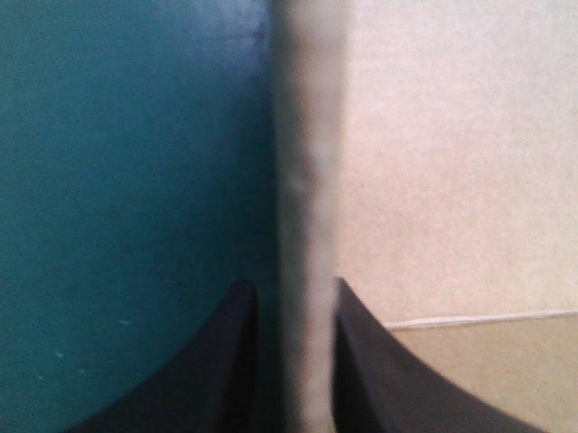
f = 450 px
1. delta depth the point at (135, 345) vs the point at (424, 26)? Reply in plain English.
3.2 cm behind.
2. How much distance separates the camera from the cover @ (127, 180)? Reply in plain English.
Roughly 16.1 cm from the viewpoint.
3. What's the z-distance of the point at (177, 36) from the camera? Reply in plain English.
Roughly 14.9 cm.
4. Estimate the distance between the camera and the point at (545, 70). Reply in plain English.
Close to 15.0 cm.
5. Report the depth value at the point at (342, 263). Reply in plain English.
That's 16.4 cm.
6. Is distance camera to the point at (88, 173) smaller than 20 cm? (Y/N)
Y
